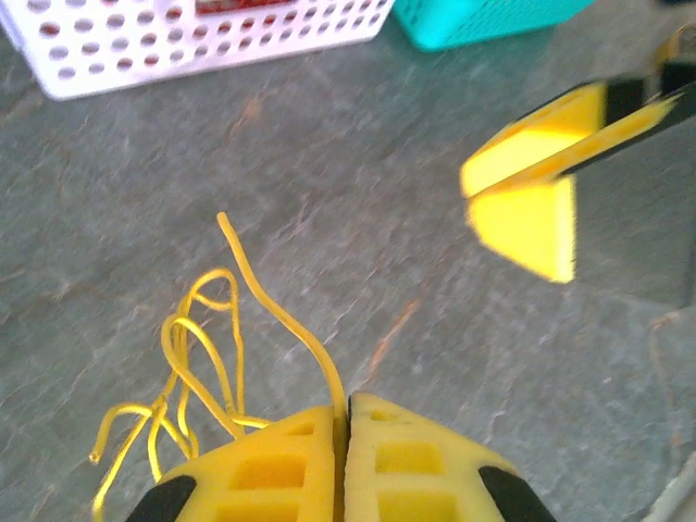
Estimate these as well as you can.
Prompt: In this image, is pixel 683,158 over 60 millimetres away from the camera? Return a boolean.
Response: true

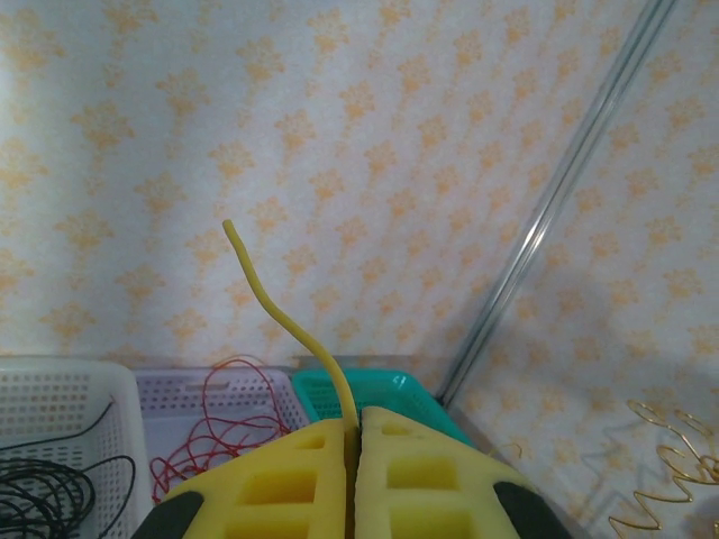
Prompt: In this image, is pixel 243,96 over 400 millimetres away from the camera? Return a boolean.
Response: true

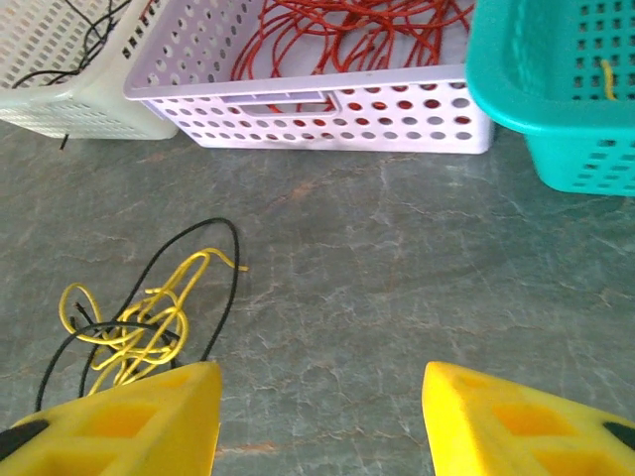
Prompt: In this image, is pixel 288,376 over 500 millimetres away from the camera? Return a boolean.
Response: false

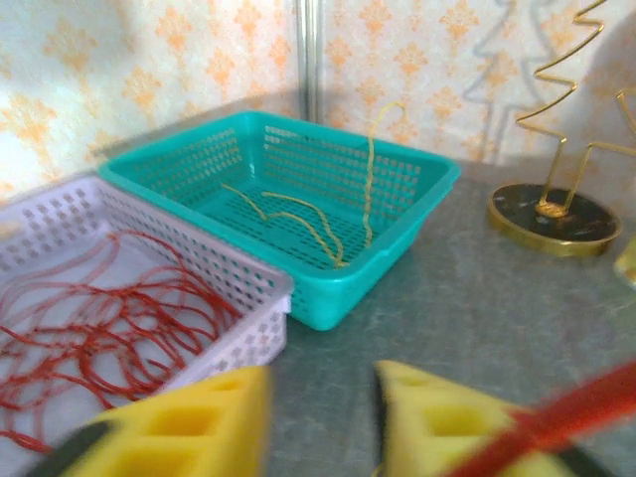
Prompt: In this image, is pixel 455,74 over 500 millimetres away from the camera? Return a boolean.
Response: true

